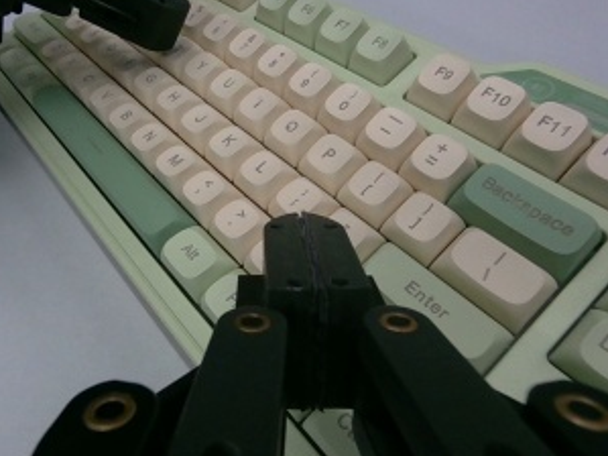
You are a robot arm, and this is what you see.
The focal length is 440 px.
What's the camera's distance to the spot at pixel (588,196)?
approximately 0.131 metres
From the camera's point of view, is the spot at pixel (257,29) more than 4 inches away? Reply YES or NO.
YES
